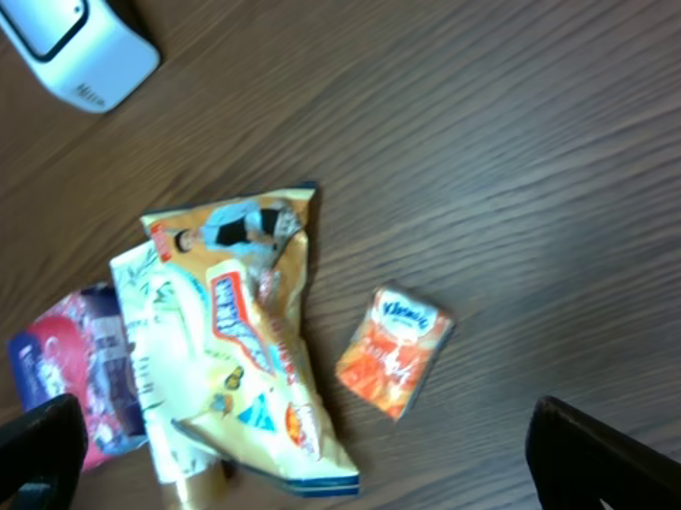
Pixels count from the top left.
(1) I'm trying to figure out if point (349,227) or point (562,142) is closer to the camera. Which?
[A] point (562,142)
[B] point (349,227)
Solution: [A]
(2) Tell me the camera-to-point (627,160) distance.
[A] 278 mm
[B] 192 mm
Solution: [A]
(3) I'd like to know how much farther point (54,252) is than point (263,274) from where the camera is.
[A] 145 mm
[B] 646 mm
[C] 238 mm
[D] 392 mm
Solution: [A]
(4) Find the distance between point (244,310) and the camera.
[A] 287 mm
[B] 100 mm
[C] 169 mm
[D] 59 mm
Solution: [A]
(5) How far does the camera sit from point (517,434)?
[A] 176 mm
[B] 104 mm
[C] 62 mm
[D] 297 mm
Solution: [D]
